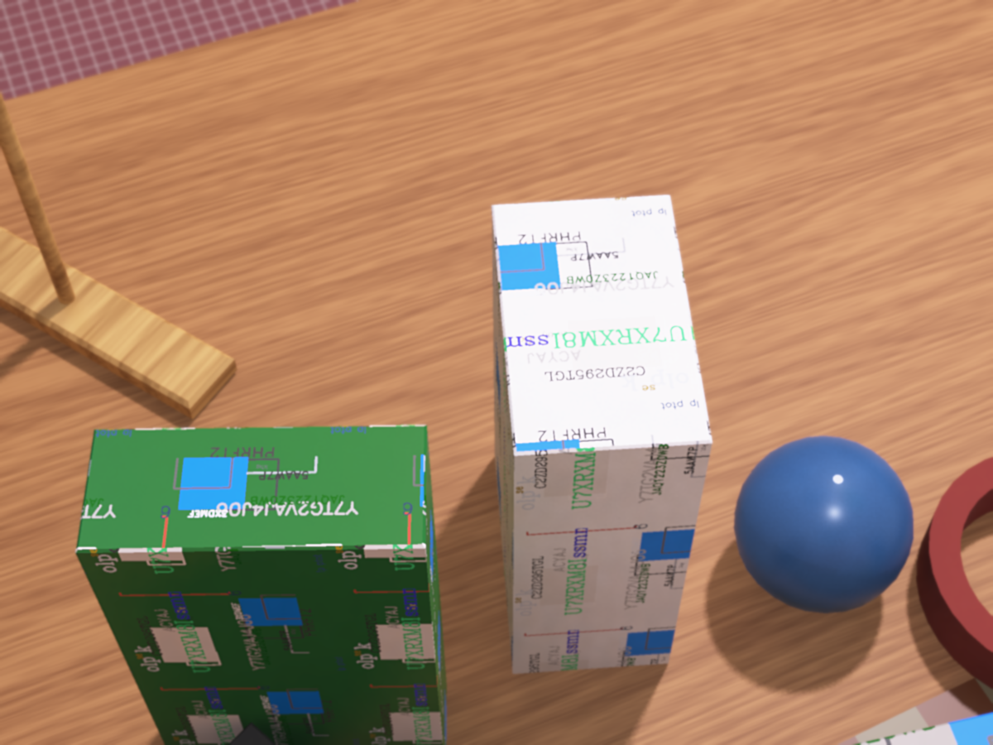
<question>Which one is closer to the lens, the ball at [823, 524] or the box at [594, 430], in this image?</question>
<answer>box</answer>
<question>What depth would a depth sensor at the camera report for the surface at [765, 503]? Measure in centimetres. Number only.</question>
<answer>59.3</answer>
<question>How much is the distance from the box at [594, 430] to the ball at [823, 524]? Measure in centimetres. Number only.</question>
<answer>13.3</answer>
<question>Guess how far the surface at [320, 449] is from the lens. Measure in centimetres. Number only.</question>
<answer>45.7</answer>
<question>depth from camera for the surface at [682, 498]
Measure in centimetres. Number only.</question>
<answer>51.2</answer>
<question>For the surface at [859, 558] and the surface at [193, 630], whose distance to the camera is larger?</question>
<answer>surface at [859, 558]</answer>
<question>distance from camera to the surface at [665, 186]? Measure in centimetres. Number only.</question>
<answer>75.1</answer>
